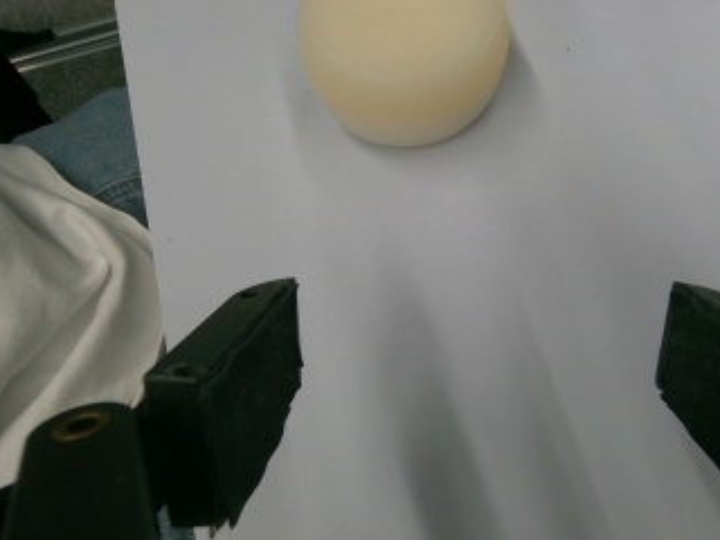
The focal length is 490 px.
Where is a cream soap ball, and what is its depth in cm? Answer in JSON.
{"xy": [403, 57], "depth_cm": 13.4}
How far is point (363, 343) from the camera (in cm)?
14.7
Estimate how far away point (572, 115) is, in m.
0.17
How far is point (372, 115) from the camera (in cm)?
14.6
